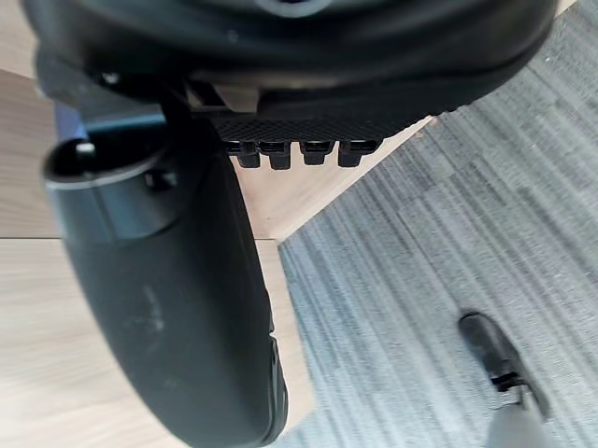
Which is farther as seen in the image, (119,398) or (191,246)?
(119,398)

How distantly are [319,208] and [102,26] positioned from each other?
0.706 meters

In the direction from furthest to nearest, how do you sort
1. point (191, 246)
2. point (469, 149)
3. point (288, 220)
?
1. point (288, 220)
2. point (469, 149)
3. point (191, 246)

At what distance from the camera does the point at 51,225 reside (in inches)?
16.47

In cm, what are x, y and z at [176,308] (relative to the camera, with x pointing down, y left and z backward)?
(1.5, 2.4, -5.2)

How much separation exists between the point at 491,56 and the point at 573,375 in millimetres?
625

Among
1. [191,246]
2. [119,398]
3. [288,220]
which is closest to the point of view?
[191,246]

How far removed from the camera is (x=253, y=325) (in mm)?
68

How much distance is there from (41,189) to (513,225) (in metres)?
0.782

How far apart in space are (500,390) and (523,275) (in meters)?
0.209

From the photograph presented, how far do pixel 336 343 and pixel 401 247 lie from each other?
29.2 cm

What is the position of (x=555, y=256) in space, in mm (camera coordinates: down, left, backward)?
(48, -419, -466)

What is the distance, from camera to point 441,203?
572 mm

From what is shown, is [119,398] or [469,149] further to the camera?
[469,149]

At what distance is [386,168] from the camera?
64.2 centimetres

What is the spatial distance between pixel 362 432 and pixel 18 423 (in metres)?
0.633

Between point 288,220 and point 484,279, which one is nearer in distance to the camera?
point 484,279

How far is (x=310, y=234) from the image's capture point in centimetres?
76.2

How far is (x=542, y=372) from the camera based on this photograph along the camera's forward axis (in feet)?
1.541

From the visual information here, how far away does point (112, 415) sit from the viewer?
386 mm

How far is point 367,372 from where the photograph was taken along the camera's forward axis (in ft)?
2.144

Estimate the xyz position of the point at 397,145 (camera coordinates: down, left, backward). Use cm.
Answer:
(-18.2, -20.9, -62.7)

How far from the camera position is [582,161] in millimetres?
450
